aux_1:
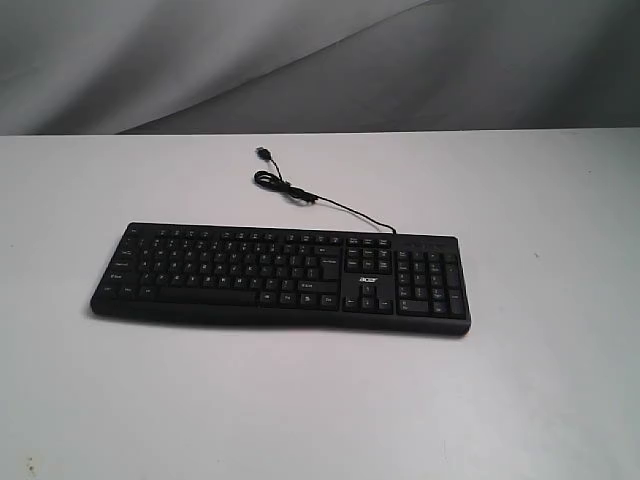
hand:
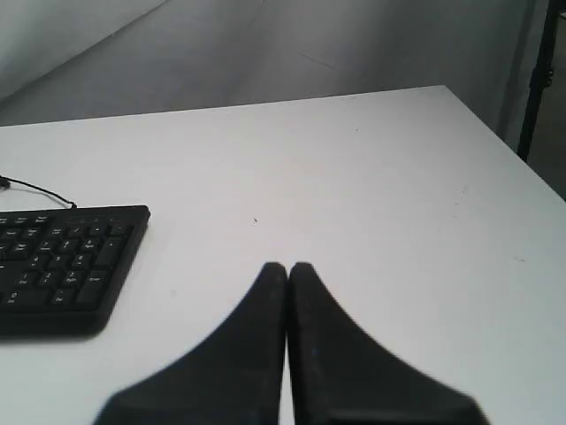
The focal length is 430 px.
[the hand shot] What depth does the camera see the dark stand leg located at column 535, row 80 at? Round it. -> 84 cm
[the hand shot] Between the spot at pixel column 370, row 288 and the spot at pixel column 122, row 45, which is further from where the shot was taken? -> the spot at pixel column 122, row 45
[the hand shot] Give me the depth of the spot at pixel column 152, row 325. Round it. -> 33 cm
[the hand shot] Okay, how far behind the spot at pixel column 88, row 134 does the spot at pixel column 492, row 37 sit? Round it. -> 26 cm
